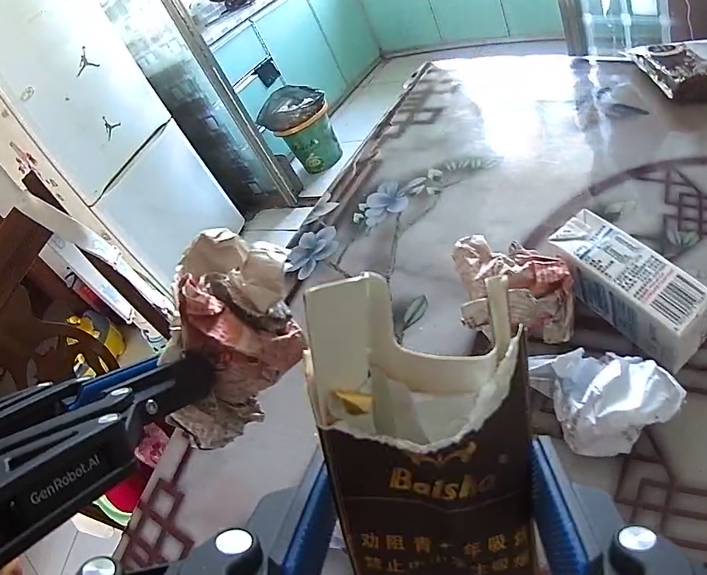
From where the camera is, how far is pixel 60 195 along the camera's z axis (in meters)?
1.509

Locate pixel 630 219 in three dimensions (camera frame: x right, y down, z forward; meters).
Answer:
(0.218, -0.059, 0.333)

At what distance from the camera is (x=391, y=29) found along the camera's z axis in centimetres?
260.3

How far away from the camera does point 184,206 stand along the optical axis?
1805mm

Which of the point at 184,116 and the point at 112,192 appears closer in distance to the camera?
the point at 112,192

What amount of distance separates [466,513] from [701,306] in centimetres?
20.2

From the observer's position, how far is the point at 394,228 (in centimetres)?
44.2

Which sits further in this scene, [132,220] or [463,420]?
[132,220]

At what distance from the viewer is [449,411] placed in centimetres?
10.8

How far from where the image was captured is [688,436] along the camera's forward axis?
21.6 cm

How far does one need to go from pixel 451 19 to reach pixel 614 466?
2.707m

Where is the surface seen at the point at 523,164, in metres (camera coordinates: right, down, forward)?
(0.160, -0.122, 0.429)

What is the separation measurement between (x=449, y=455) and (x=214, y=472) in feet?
1.005

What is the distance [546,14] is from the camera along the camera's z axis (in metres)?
2.053

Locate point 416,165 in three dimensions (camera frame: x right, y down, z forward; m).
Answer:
(0.064, -0.130, 0.495)

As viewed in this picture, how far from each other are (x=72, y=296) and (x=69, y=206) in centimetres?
56.2

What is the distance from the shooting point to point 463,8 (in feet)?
7.464

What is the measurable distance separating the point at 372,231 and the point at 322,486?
36.6 cm

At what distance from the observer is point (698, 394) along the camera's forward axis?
22.7 centimetres

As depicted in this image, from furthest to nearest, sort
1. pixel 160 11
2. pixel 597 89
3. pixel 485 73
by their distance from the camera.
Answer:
1. pixel 160 11
2. pixel 485 73
3. pixel 597 89

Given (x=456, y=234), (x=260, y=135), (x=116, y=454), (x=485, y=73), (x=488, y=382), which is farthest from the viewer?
(x=260, y=135)

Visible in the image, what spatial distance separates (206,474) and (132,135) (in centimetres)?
156.8

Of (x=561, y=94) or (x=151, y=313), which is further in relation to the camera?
(x=151, y=313)
